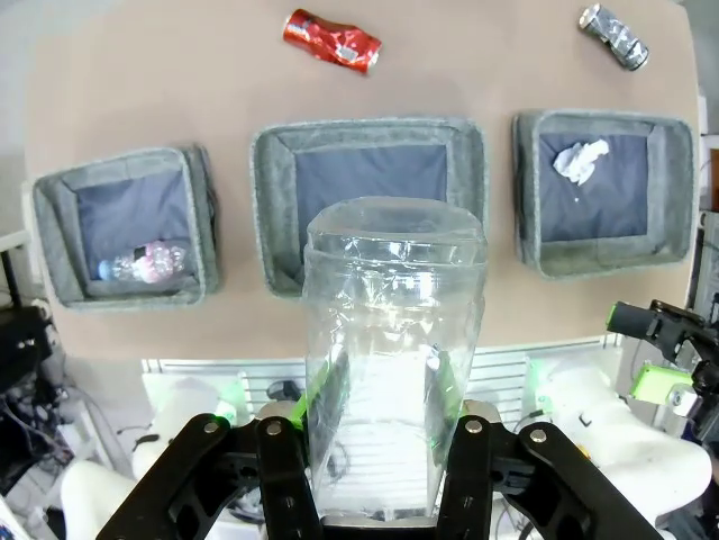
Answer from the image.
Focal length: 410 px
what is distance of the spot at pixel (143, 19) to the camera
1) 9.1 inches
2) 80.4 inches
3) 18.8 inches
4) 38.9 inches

3

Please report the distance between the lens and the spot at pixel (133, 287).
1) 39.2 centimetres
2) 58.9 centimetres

2

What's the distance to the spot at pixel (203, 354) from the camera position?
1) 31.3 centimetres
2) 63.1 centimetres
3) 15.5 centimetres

2

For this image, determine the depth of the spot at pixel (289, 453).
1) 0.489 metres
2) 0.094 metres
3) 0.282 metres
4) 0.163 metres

2

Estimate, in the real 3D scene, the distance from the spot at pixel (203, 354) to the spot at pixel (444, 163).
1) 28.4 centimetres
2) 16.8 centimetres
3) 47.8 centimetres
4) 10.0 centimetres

3

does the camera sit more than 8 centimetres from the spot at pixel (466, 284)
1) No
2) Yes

2

